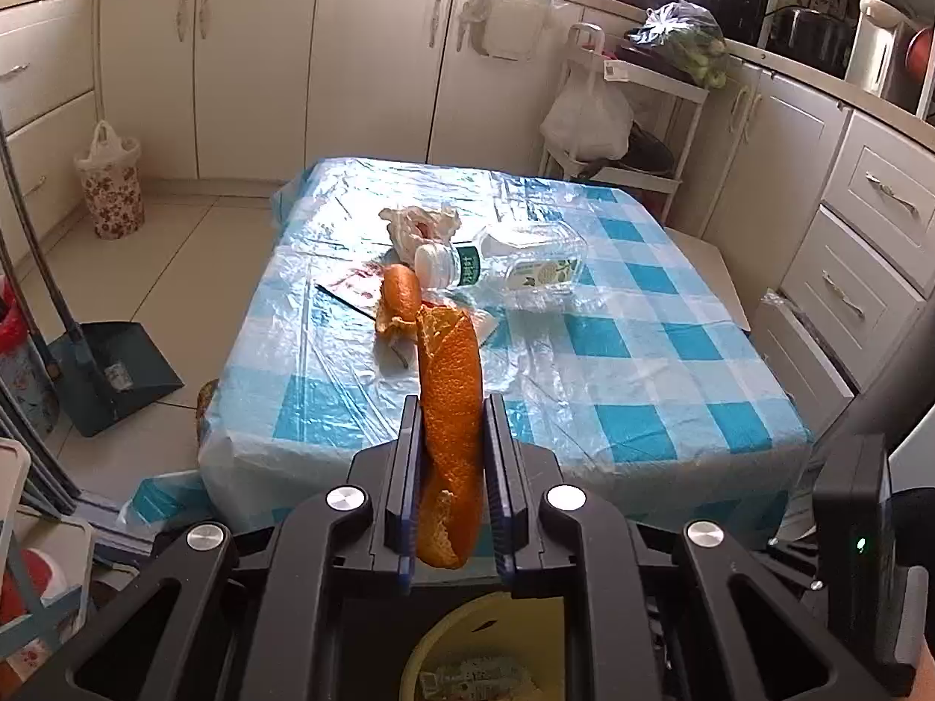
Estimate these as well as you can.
### Is the plastic bottle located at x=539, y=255 thinner than 140 millimeters in width? Yes or no?
yes

### The dark dustpan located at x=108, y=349 stays put; to reach it, must the plastic bottle move farther from the camera or closer to it?
farther

### To end up at the plastic bottle, should the dark dustpan be nudged left or right?
right

